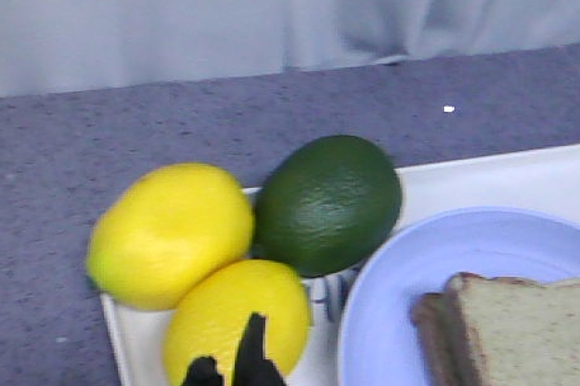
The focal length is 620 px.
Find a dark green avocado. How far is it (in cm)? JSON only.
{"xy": [328, 205], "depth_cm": 30.0}
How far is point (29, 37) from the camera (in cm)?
34.6
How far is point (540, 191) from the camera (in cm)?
41.2
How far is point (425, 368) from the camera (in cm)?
32.8
